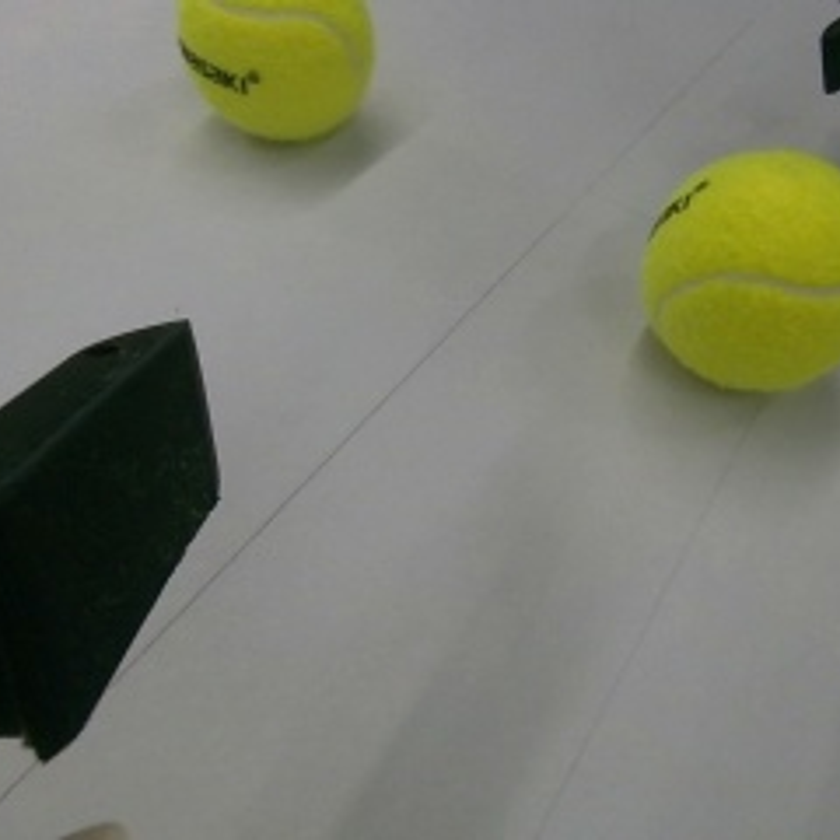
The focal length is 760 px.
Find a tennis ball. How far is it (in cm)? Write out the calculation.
Location: (768, 246)
Edge pixels: (764, 152), (764, 390)
Apparent span = 390 - 152 = 238 px
Physical span ≈ 6.3 cm
Distance = focal length · physical span / apparent span = 760 · 6.3 / 238 = 20.1 cm
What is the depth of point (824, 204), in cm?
18.8
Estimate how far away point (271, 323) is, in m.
0.23
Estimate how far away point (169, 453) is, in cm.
8.3
